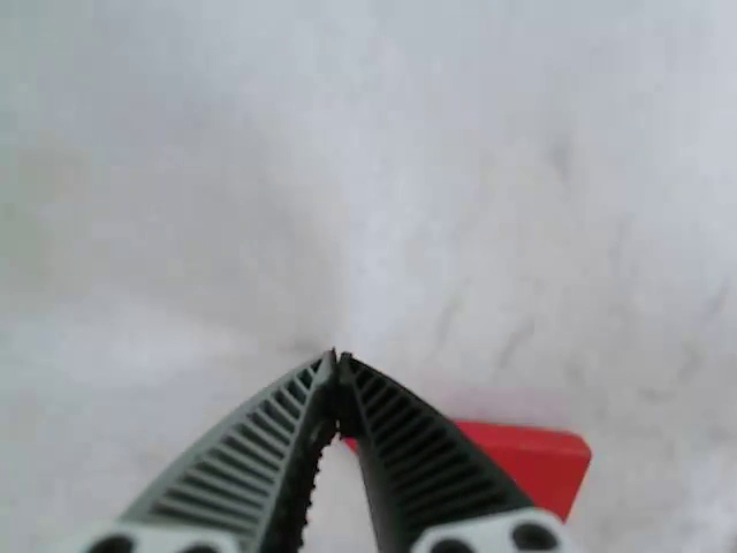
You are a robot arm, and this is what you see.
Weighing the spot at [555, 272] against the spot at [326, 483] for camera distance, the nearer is the spot at [555, 272].
